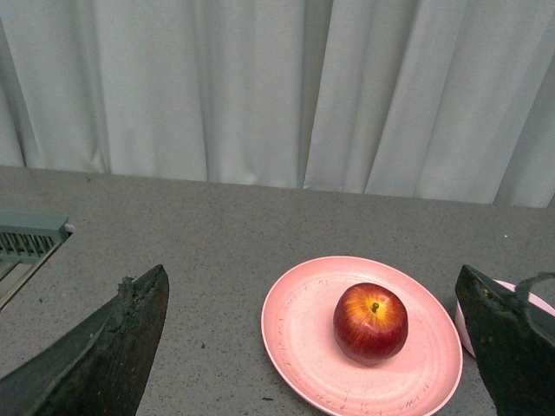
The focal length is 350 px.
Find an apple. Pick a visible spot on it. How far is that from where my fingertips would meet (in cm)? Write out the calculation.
Where the fingertips would meet: pixel (311, 275), depth ≈ 10.2 cm
Apple: pixel (370, 318), depth ≈ 34.8 cm
Forward = object depth − fingertip depth = 34.8 − 10.2 = 24.6 cm
Right of the fingertips ≈ 8.5 cm
Down from the fingertips ≈ 8.8 cm
Straight-line distance = √(forward² + right² + down²) = √(24.6² + 8.5² + 8.8²) = 27.5 cm
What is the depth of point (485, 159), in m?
0.66
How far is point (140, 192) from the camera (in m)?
0.67
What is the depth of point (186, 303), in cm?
44.8
